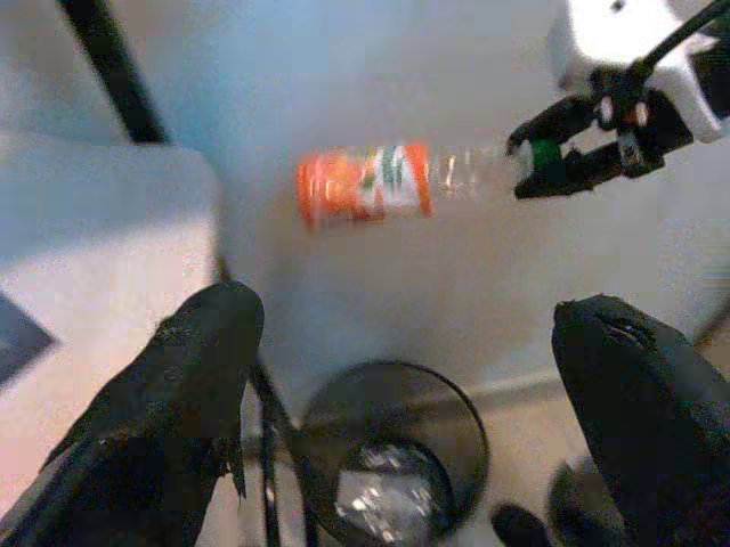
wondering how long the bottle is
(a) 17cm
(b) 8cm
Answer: a
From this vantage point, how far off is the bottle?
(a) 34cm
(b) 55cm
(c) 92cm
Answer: a
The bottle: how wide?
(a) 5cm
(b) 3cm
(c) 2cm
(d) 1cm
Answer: a
